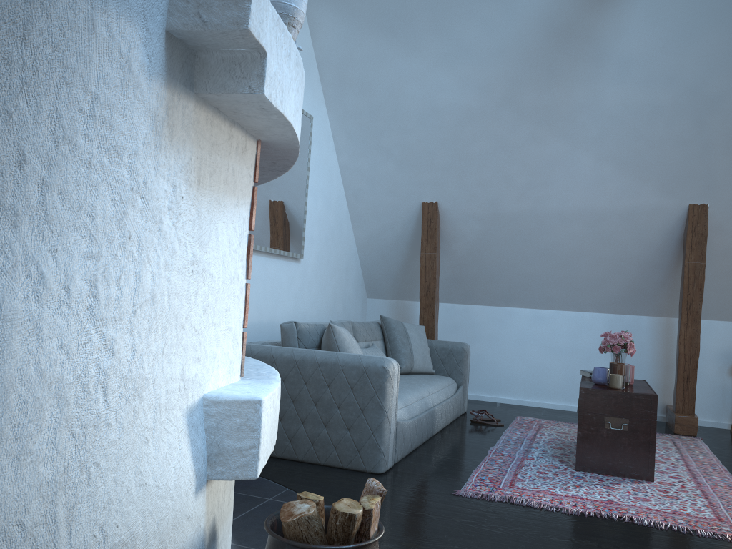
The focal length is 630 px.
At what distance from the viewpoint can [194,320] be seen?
1527mm

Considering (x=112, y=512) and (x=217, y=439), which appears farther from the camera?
(x=217, y=439)

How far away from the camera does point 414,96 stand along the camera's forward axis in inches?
207

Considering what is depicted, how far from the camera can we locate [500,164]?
17.7 feet

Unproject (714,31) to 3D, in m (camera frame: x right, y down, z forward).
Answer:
(2.38, -1.65, 4.32)

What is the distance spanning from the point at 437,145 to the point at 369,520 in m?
4.25

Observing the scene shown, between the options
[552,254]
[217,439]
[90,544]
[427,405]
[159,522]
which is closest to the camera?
[90,544]

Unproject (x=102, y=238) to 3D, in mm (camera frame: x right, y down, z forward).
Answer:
(-506, -69, 1217)

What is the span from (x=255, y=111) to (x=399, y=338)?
3.76 m

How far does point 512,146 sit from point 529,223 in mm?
758

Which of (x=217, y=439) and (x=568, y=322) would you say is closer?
(x=217, y=439)

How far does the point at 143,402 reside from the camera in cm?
130

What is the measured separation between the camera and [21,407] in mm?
1020

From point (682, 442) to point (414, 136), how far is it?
322 cm

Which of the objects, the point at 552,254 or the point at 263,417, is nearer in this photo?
the point at 263,417

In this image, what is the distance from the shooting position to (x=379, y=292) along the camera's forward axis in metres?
6.73

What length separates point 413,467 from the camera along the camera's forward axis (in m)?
3.57

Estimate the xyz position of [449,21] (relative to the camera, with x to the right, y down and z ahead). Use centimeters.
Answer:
(64, -192, 481)

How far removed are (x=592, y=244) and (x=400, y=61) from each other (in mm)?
2309

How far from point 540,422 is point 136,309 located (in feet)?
14.9

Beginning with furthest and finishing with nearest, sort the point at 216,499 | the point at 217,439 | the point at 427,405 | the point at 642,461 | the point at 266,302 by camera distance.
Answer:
the point at 266,302 → the point at 427,405 → the point at 642,461 → the point at 216,499 → the point at 217,439

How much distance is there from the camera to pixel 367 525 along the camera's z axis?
5.41 feet

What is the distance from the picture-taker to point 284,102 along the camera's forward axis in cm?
161
